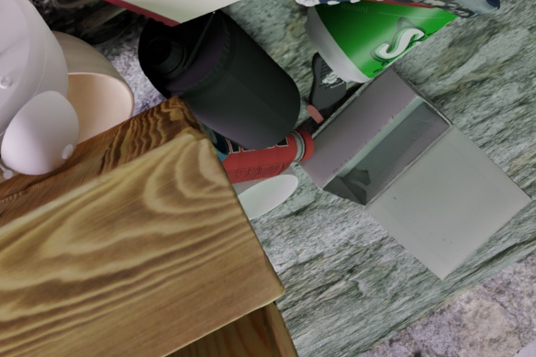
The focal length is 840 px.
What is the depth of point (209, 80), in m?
0.689
